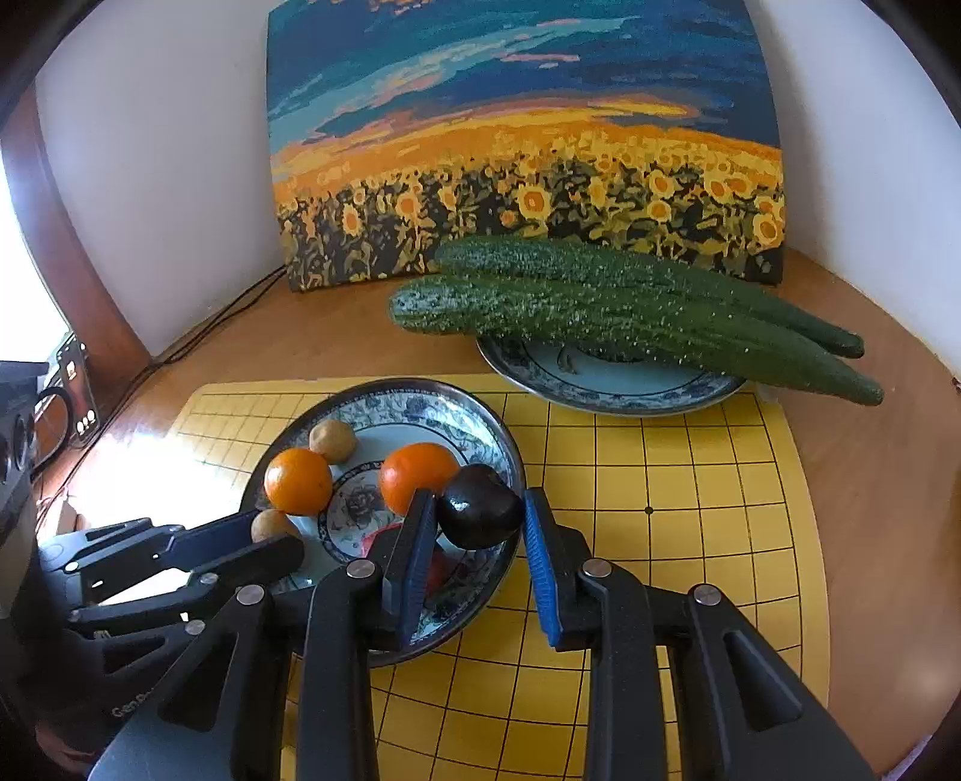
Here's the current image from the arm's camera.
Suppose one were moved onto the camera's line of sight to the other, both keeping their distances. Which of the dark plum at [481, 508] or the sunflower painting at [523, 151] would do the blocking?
The dark plum
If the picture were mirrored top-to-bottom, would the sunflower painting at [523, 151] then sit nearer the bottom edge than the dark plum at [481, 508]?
Yes
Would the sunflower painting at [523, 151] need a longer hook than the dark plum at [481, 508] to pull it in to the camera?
Yes
